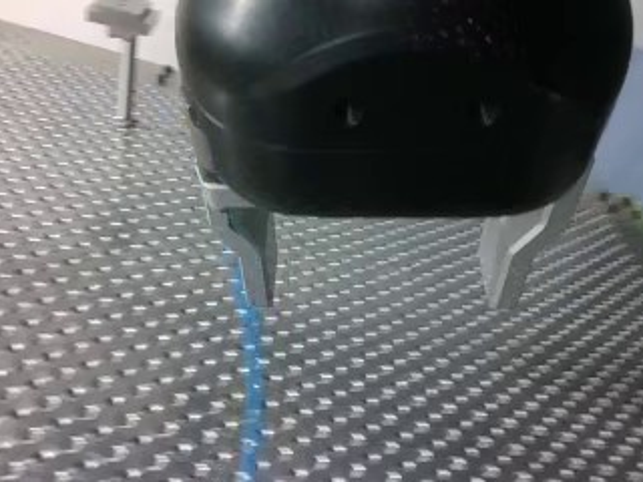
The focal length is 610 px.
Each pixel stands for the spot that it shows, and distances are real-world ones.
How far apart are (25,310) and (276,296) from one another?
156 millimetres

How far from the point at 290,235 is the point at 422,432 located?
199mm

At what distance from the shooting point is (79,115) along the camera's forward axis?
56.2cm

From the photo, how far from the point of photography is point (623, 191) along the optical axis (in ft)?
2.69

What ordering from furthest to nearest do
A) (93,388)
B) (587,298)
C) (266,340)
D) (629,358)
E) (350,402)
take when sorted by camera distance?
(587,298) > (629,358) > (266,340) > (350,402) > (93,388)

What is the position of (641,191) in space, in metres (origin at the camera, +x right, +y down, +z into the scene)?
(0.445, -0.068, 0.846)

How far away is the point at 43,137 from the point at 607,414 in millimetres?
484

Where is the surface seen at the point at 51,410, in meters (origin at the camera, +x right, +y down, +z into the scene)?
(-0.135, 0.085, 0.307)

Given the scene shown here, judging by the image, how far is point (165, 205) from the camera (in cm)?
48.2

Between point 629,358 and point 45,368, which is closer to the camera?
point 45,368

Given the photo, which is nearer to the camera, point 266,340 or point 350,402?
point 350,402

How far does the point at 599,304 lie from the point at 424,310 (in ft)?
0.60

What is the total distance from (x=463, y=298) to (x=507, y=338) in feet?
0.16

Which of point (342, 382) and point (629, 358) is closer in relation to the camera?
point (342, 382)

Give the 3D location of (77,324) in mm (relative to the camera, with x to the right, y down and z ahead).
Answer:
(-142, 49, 358)

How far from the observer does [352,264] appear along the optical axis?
48.4 centimetres

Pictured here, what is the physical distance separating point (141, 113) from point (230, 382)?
34.1 cm

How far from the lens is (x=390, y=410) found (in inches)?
14.39

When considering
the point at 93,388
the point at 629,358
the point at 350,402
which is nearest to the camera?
the point at 93,388

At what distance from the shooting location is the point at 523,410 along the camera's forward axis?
396mm

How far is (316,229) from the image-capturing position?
513 millimetres

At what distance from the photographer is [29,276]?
37.9cm

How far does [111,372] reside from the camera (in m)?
0.34
